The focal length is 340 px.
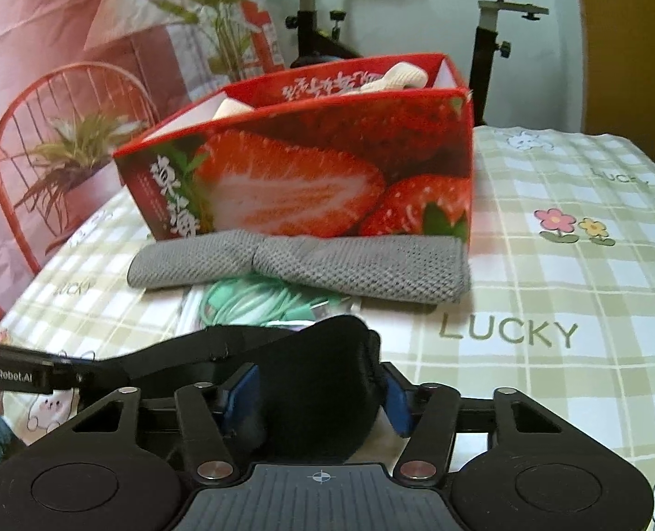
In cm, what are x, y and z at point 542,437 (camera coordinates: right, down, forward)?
(4.8, 3.7, 5.8)

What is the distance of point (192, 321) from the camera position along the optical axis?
252mm

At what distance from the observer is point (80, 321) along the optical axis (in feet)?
0.987

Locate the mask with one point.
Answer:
(315,381)

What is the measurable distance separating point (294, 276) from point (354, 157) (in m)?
0.089

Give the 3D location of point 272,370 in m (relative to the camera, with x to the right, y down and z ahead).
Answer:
(-0.023, 0.045, 0.141)

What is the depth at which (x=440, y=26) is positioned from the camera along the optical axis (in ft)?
3.259

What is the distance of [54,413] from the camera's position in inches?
8.25

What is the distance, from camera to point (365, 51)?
120.1cm

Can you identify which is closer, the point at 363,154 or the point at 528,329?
the point at 528,329

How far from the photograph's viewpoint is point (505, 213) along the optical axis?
287mm

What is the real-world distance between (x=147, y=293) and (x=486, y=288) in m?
0.302

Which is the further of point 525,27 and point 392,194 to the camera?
point 525,27

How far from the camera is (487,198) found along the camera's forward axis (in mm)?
311

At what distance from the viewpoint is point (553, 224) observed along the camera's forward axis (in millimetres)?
261

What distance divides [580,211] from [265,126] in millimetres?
295

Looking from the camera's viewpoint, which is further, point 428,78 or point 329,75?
point 329,75

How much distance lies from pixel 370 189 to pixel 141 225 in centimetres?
35.3
